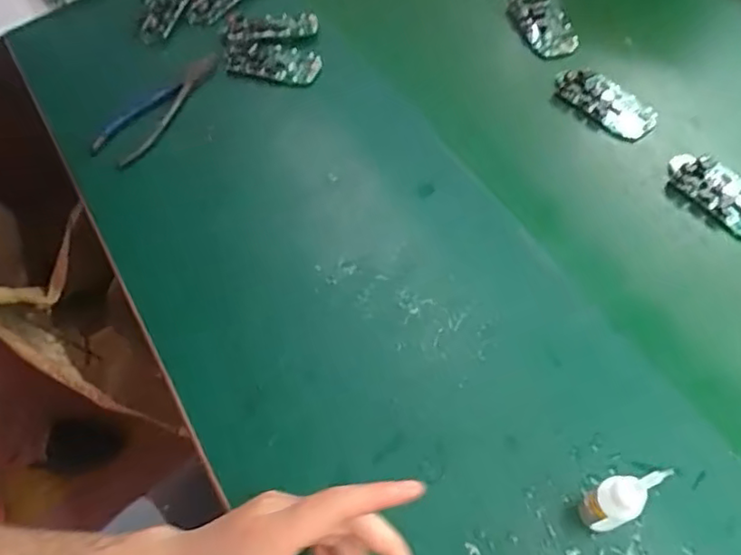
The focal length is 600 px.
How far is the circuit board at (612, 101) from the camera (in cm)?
55.7
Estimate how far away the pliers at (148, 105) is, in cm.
57.8
